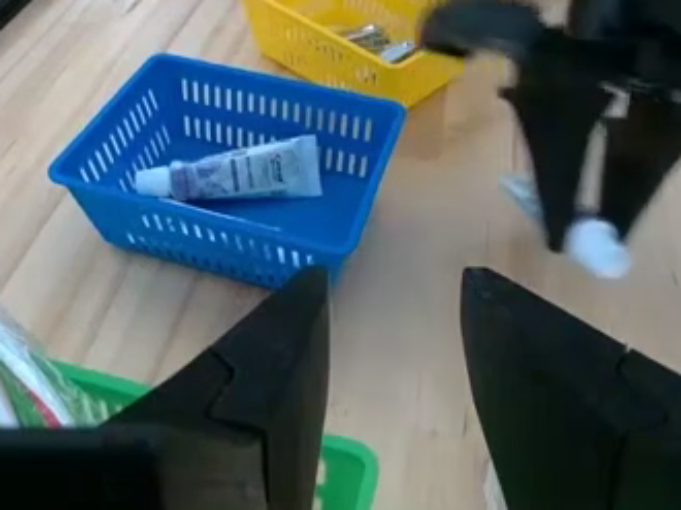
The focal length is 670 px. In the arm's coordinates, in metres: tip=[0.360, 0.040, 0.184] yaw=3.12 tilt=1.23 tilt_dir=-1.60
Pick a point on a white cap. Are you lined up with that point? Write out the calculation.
White cap: at (595, 244)
Going straight down, the gripper lands: below the picture
Offset right in the picture ≈ 0.106 m
Offset up in the picture ≈ 0.136 m
Picture right, in the arm's axes = (cos(yaw), sin(yaw)) = (cos(3.12), sin(3.12)) = (-1.000, 0.022)
Picture up, in the arm's axes = (-sin(yaw), cos(yaw)) = (-0.022, -1.000)
Move = offset right × picture right + offset up × picture up = 0.106 × (-1.000, 0.022) + 0.136 × (-0.022, -1.000) = (-0.109, -0.134) m
Target = tip + move = (0.360, 0.040) + (-0.109, -0.134) = (0.251, -0.094) m
Length of the move = √((-0.109)² + (-0.134)²) = 0.173 m
Lined up (within 0.02 m)? 0.173 ≥ 0.02, so no
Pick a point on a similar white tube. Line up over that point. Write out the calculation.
Similar white tube: at (230, 176)
Going straight down, the gripper lands: below the picture
Offset right in the picture ≈ -0.066 m
Offset up in the picture ≈ 0.215 m
Picture right, in the arm's axes = (cos(yaw), sin(yaw)) = (cos(3.12), sin(3.12)) = (-1.000, 0.022)
Picture up, in the arm's axes = (-sin(yaw), cos(yaw)) = (-0.022, -1.000)
Move = offset right × picture right + offset up × picture up = -0.066 × (-1.000, 0.022) + 0.215 × (-0.022, -1.000) = (0.061, -0.216) m
Target = tip + move = (0.360, 0.040) + (0.061, -0.216) = (0.421, -0.176) m
Length of the move = √(0.061² + (-0.216)²) = 0.224 m
Lined up already (within 0.02 m)? 0.224 ≥ 0.02, so no
